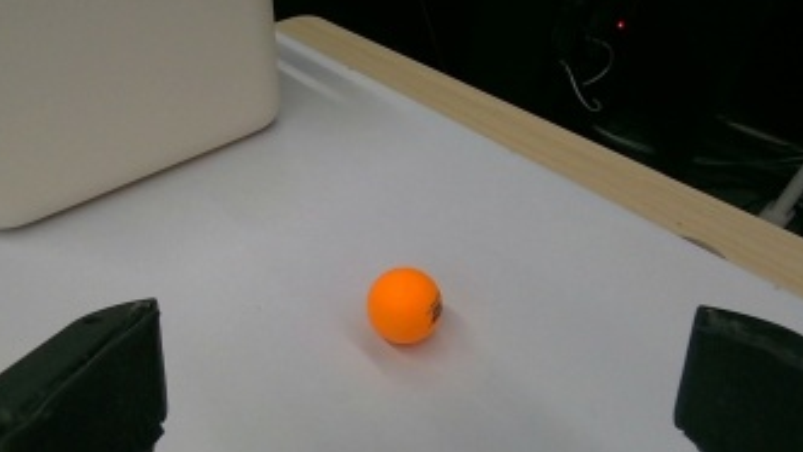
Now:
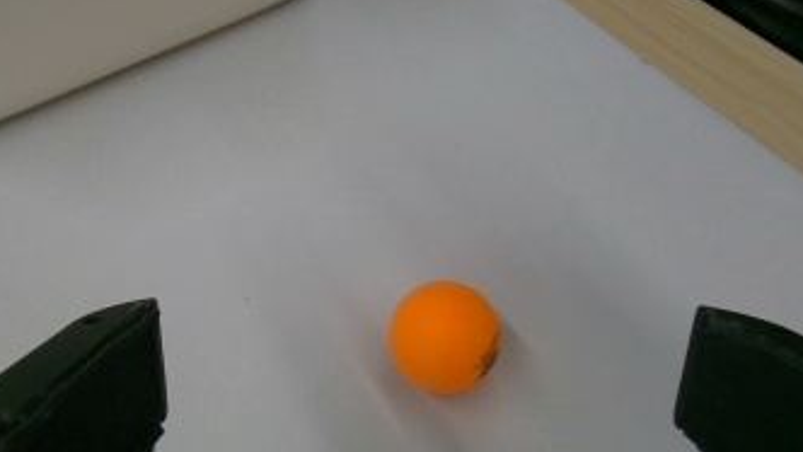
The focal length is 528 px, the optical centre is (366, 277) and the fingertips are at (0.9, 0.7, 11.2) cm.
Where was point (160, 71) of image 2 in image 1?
[175, 176]
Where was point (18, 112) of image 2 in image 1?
[71, 205]
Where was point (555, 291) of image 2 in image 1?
[476, 283]
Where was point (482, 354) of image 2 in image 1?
[430, 303]
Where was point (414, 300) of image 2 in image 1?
[381, 278]
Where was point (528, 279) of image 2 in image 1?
[457, 278]
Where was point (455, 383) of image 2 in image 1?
[414, 330]
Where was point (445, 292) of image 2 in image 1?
[401, 270]
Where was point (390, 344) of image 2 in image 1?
[366, 311]
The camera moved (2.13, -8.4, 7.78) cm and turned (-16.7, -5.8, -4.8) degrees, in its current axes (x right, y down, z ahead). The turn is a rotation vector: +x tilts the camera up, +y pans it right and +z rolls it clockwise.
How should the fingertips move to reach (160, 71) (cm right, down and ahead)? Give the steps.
Match in image 1: (175, 176)
Lens distortion: small
Without the rotation = (175, 176) rotated by (16.7, 5.8, 4.8) degrees = (233, -7)
Parallax in y = -7 − 71 = -78 px
Pixels from centre = -7 − 277 = -284 px
Depth = (focal length × move down − pixels from centre × move ahead) / parallax = (528 × (-8.4) − (-284) × 7.78) / (-78) = (-4435.2 − (-2209.52)) / (-78) = -2225.68 / (-78) = 28.5 cm
Right of the camera = (x − centre x) × depth / focal length = (160 − 366) × 28.5 / 528 = -11.1 cm
Down from the camera = (y − centre y) × depth / focal length = (71 − 277) × 28.5 / 528 = -11.1 cm
Offset = (right, down, depth) − fingertips = (-11.1, -11.1, 28.5) − (0.9, 0.7, 11.2) = (-12.0, -11.8, 17.3) cm
Between the fingers? no
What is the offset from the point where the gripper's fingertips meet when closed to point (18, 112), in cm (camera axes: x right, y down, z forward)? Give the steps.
Match in image 1: (71, 205)
Lens distortion: small
Without the rotation = (71, 205) rotated by (16.7, 5.8, 4.8) degrees = (128, 21)
Parallax in x = 128 − 18 = 110 px
Pixels from centre = 128 − 366 = -238 px
Depth = (focal length × move right − pixels from centre × move ahead) / parallax = (528 × 2.13 − (-238) × 7.78) / 110 = (1124.64 − (-1851.64)) / 110 = 2976.28 / 110 = 27.1 cm
Right of the camera ≈ -18.1 cm
Down from the camera ≈ -8.6 cm
Offset = (right, down, depth) − fingertips = (-18.1, -8.6, 27.1) − (0.9, 0.7, 11.2) = (-19.0, -9.3, 15.9) cm
Between the fingers? no
